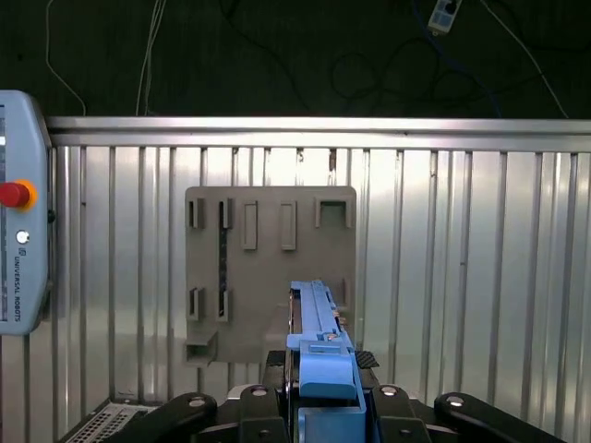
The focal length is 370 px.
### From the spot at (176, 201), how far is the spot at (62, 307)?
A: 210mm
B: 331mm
A

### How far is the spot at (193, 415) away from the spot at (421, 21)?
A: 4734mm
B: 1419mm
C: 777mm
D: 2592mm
B

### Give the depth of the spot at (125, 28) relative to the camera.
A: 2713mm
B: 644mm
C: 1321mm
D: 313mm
C

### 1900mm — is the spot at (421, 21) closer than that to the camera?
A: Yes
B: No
A

